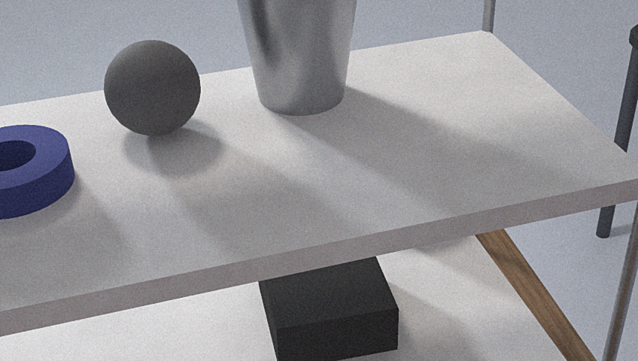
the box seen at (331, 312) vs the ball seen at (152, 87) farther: The box.
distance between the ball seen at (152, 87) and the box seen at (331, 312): 21.0 cm.
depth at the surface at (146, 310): 65.9 cm.
